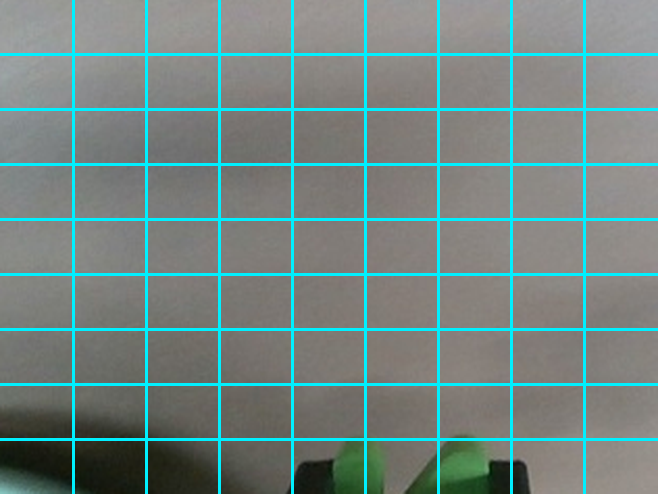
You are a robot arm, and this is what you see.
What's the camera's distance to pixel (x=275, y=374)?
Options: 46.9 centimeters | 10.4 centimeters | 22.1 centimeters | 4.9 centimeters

22.1 centimeters

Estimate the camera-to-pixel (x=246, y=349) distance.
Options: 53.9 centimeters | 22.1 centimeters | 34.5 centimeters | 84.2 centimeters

22.1 centimeters

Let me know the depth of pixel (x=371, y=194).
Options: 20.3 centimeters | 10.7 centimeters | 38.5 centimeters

20.3 centimeters

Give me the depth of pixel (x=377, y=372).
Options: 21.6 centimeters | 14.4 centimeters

21.6 centimeters

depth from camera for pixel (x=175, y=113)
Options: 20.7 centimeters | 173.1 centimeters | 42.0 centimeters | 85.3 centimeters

20.7 centimeters

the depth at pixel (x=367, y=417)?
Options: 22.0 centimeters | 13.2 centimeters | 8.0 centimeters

22.0 centimeters

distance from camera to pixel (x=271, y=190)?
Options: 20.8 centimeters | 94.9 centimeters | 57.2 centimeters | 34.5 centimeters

20.8 centimeters

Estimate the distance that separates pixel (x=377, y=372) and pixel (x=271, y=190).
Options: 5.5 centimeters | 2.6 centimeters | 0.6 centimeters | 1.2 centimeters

5.5 centimeters

